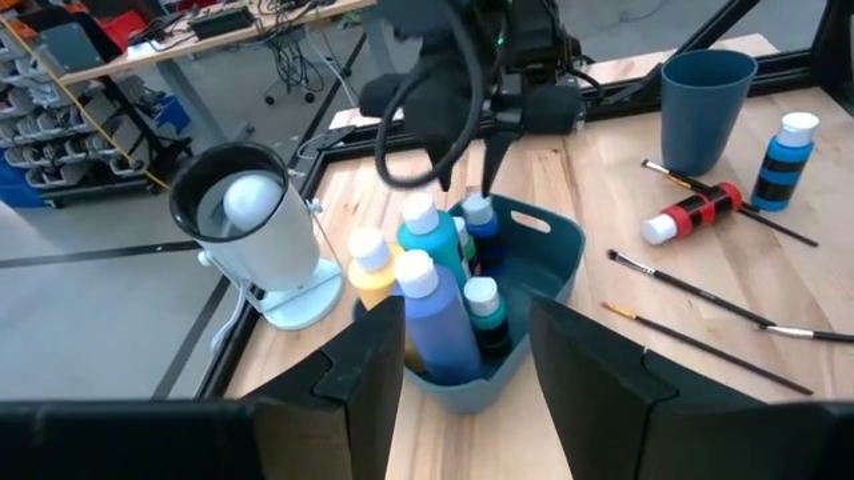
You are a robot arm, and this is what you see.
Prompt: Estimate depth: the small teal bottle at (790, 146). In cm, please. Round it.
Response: 40cm

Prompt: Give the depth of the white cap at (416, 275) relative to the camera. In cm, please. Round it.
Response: 30cm

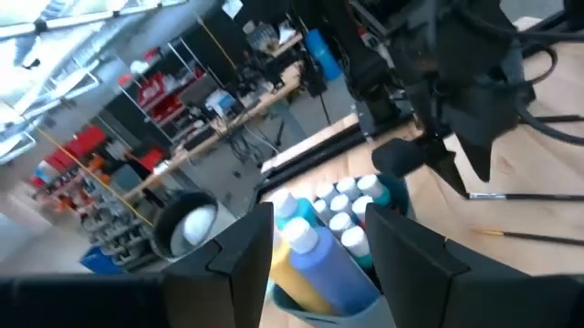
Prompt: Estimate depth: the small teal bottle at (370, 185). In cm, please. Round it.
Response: 37cm

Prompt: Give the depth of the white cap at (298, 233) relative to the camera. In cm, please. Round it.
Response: 27cm

